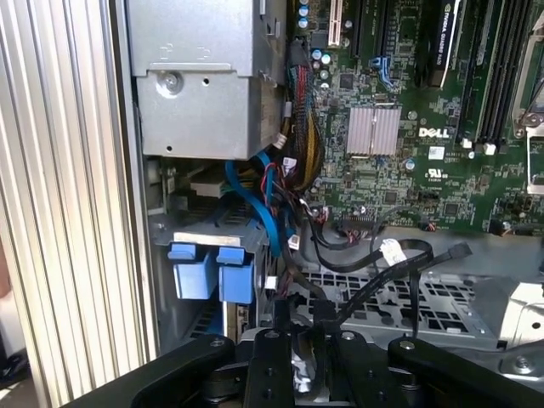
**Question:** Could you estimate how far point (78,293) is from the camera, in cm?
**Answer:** About 44.0 centimeters.

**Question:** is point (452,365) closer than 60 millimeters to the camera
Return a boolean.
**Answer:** false

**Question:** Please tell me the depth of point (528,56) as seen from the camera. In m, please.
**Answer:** Roughly 0.273 meters from the viewpoint.

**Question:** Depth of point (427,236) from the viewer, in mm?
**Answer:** Estimated at 341 millimeters.

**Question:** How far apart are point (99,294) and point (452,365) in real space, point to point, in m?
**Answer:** Approximately 0.445 meters.

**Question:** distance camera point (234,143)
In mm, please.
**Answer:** Roughly 184 millimeters from the viewpoint.

